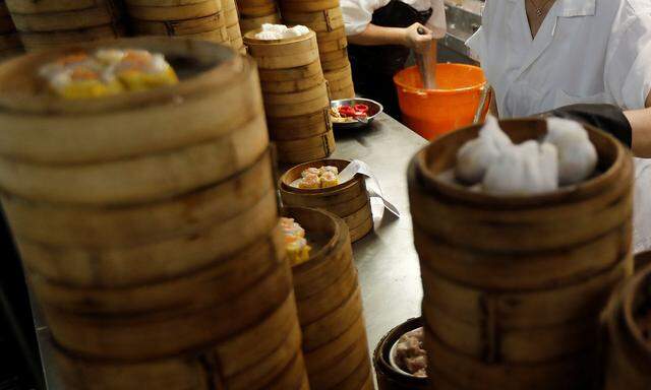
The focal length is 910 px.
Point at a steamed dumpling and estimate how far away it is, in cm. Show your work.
Location: (523, 170)
Endpoints: (482, 182), (556, 160)
Size in pixels = √((556 - 482)² + (182 - 160)²) = 77 px
Real size ≈ 6.4 cm
Depth = focal length · real size / size in pixels = 910 · 6.4 / 77 = 75.6 cm
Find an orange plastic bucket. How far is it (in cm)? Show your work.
Location: (440, 100)
Endpoints: (400, 108), (485, 85)
Size in pixels = √((485 - 400)² + (108 - 85)²) = 88 px
Real size ≈ 21.8 cm
Depth = focal length · real size / size in pixels = 910 · 21.8 / 88 = 225.4 cm
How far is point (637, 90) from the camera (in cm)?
126.0
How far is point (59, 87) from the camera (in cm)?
78.9
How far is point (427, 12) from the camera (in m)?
2.406
